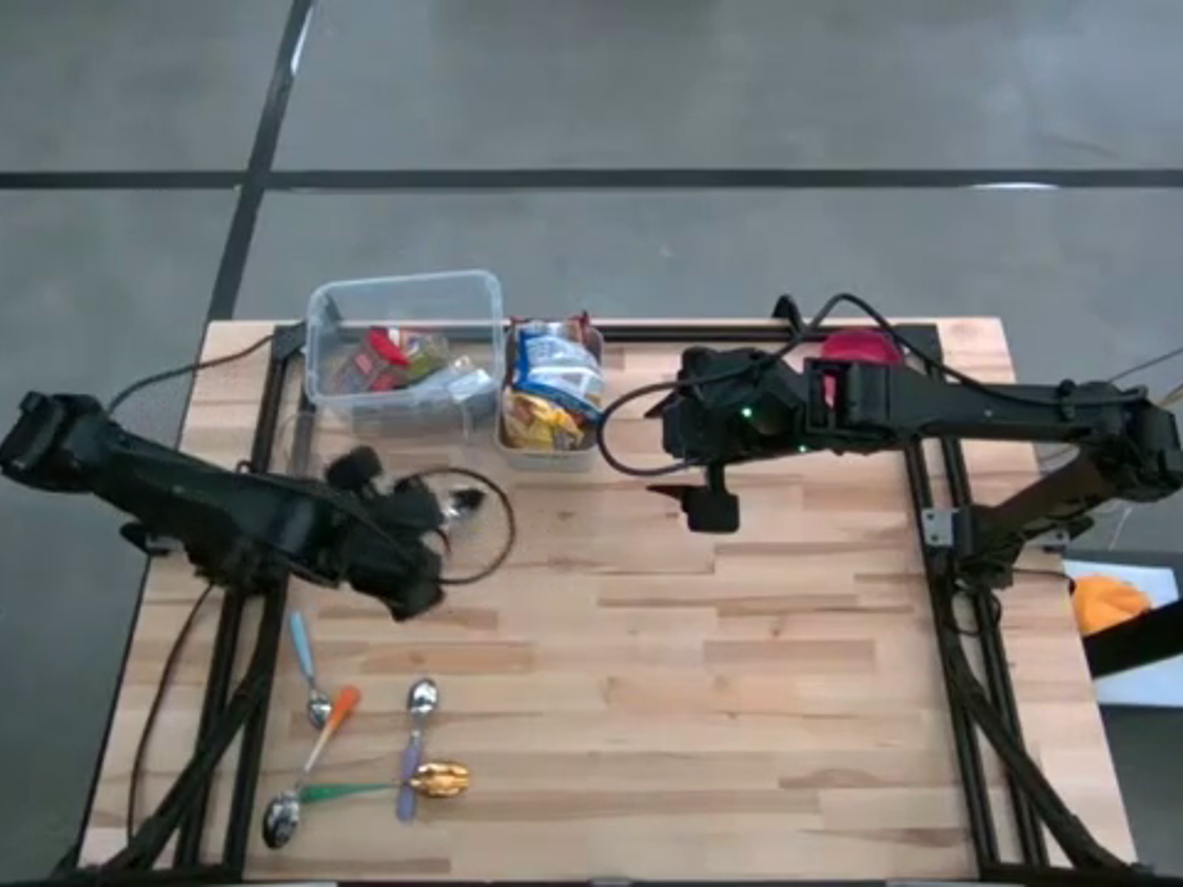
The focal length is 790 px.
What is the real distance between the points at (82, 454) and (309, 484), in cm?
18.2
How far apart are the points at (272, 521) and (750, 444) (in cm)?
43.0
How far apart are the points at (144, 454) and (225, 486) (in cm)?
7.1
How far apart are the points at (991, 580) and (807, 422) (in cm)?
42.0
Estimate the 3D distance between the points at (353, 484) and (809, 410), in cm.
46.7
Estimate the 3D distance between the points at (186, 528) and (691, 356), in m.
0.569
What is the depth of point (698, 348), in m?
0.795
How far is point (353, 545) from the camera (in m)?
0.699
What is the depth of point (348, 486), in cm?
82.6
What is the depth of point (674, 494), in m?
0.807
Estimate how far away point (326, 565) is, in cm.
68.6
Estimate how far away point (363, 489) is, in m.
0.835
